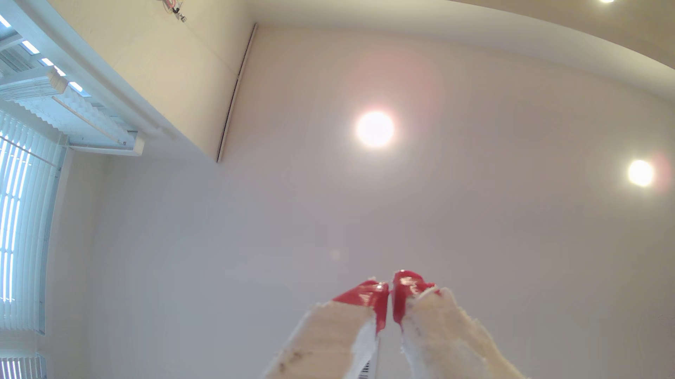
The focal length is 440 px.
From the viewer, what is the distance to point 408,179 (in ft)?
2.359

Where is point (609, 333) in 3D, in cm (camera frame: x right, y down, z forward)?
(47.5, 25.4, 63.6)

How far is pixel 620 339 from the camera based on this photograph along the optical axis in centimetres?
62.7

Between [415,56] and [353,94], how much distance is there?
133 mm

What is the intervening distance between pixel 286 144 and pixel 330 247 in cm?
19.8

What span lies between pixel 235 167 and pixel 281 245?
165 mm

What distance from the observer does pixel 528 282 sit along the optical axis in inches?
26.53

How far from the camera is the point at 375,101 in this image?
745 mm

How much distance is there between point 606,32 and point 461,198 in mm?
421

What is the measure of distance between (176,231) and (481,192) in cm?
55.5

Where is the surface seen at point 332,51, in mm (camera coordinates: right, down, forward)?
(-40, -271, 762)

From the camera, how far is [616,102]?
69.6cm

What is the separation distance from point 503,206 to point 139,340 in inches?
29.53

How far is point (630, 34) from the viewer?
0.582 metres

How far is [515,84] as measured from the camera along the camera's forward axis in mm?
721

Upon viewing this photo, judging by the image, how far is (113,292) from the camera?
76.3 cm

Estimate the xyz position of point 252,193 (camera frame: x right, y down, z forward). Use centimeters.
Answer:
(-17.9, -0.8, 74.8)

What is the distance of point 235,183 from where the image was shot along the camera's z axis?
754 millimetres
